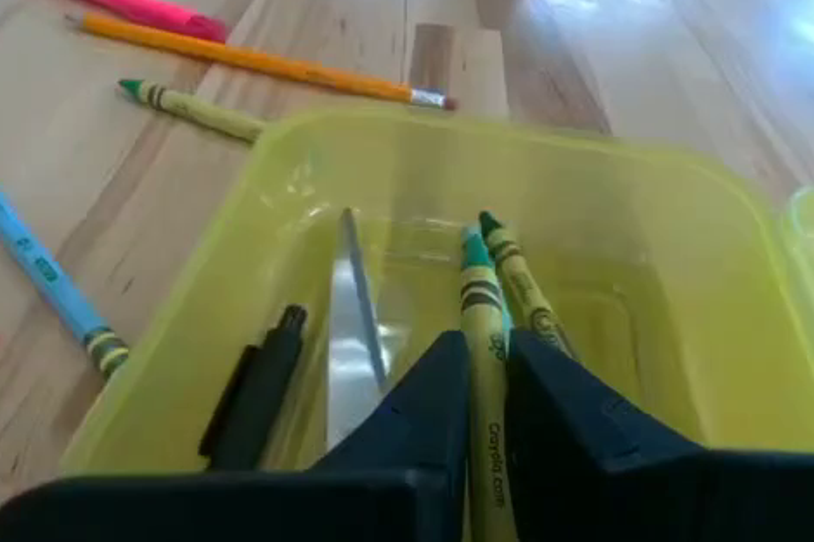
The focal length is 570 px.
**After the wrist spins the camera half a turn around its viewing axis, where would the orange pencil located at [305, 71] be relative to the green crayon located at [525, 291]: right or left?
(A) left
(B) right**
(B)

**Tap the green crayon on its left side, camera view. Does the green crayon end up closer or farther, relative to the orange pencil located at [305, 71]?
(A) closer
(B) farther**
(B)

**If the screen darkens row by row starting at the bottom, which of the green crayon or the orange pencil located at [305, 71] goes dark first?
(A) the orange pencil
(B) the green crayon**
(B)

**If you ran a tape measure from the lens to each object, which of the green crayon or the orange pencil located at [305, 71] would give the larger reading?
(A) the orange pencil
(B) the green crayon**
(A)

